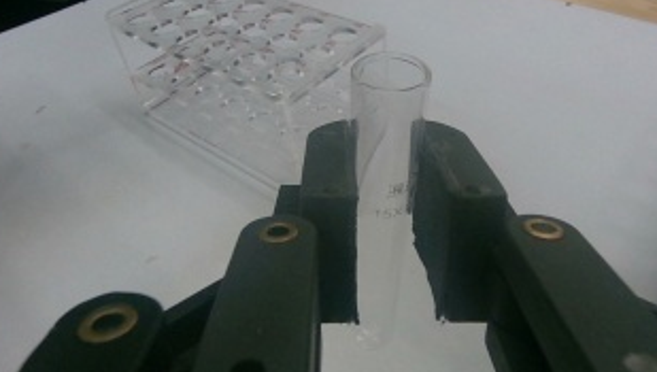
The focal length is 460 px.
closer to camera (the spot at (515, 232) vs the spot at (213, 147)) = spot at (515, 232)
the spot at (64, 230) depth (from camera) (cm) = 26.4
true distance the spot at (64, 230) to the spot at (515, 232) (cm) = 26.0
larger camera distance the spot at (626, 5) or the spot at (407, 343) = spot at (626, 5)
